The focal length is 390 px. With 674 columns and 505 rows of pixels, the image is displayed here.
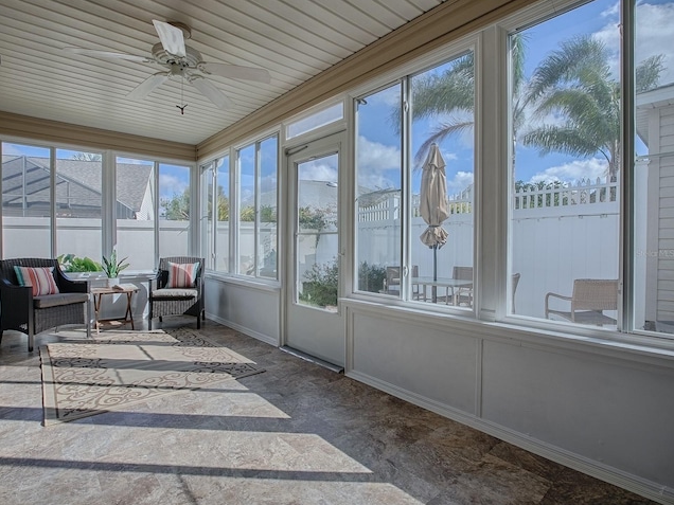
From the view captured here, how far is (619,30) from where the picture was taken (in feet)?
6.64

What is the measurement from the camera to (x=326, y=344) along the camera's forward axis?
390cm

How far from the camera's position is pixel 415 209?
3071 mm

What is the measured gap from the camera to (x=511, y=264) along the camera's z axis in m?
2.47

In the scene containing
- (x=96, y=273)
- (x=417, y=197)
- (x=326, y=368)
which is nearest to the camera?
(x=417, y=197)

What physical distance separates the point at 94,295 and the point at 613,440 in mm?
5803

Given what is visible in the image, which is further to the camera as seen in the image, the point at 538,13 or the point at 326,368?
the point at 326,368

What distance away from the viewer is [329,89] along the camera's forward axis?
12.5 ft

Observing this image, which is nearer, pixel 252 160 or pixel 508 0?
pixel 508 0

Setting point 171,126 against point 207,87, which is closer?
point 207,87

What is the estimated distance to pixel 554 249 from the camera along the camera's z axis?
2.31 meters

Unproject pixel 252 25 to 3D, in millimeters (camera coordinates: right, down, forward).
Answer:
(-648, -1743, 3006)

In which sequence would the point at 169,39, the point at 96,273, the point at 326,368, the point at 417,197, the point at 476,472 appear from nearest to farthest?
1. the point at 476,472
2. the point at 169,39
3. the point at 417,197
4. the point at 326,368
5. the point at 96,273

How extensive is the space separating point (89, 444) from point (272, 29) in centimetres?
313

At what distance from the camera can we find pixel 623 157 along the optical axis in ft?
6.60

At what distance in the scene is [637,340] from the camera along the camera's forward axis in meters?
1.95

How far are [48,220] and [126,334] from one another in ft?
6.62

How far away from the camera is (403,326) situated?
3036 millimetres

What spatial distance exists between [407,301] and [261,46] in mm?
2466

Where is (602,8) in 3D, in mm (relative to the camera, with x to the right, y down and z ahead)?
(1419, -1303, 2092)

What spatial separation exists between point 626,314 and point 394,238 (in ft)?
5.40

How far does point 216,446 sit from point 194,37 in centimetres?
304

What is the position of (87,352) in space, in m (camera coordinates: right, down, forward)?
(-2.68, 1.07, 4.20)
